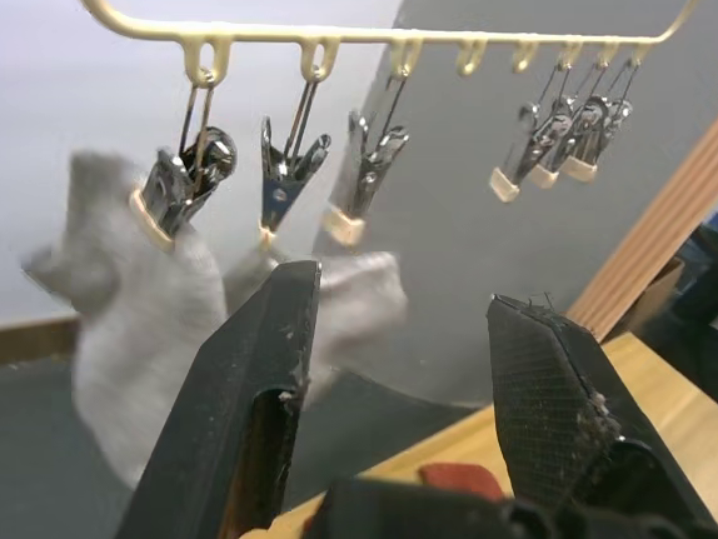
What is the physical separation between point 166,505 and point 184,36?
119 millimetres

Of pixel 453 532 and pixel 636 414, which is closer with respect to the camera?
pixel 453 532

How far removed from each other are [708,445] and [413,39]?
438 millimetres

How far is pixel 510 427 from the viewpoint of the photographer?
8.3 centimetres

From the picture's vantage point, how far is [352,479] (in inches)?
1.80

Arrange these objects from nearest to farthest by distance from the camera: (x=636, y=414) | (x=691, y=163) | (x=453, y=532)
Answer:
(x=453, y=532) < (x=636, y=414) < (x=691, y=163)

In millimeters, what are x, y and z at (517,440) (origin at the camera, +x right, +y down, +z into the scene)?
(26, 29, 81)

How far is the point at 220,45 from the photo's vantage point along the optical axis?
137 mm

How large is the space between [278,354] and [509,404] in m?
0.04

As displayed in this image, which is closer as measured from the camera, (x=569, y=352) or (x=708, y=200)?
(x=569, y=352)

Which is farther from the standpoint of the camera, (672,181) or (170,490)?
(672,181)

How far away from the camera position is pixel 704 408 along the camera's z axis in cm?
44.6

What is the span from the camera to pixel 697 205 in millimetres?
440

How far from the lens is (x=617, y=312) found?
1.761 ft

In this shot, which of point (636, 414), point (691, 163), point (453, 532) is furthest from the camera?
point (691, 163)

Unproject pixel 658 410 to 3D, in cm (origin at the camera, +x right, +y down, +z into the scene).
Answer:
(27.4, 12.9, 43.5)

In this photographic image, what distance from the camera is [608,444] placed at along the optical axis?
0.06 meters

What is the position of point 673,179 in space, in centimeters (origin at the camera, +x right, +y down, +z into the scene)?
(29.3, -8.4, 44.5)

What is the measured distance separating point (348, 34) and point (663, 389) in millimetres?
461

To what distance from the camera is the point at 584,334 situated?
0.254ft

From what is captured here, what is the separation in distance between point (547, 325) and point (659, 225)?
471 mm

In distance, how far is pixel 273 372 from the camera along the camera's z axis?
6.7cm
